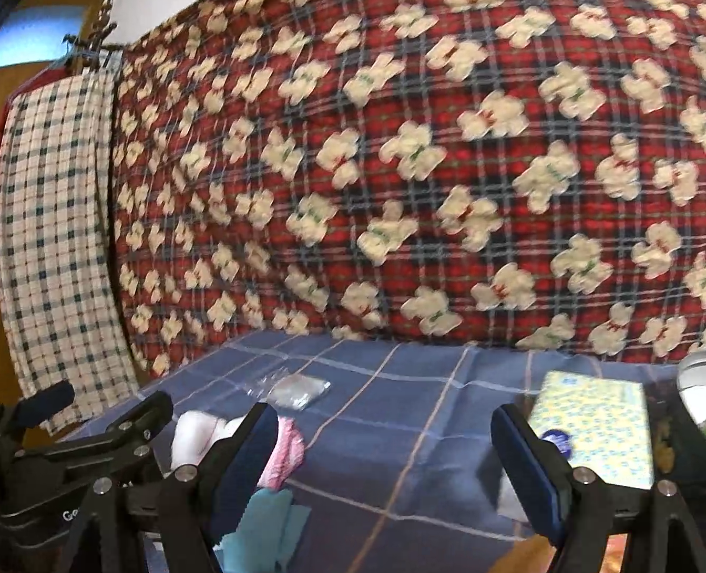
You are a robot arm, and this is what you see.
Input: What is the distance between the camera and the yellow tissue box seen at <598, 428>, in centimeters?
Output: I'd say 14.5 cm.
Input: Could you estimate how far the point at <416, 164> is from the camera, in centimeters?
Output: Roughly 35.4 cm.
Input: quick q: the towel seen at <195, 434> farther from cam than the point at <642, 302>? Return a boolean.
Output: False
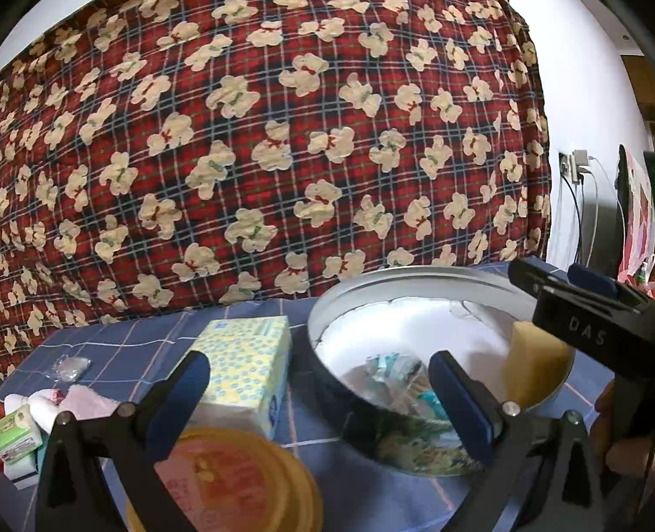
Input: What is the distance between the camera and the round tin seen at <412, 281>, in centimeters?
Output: I'd say 35.8 cm.
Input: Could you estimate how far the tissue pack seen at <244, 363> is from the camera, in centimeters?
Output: Roughly 19.4 cm.
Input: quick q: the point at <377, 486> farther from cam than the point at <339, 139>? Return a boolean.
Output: False
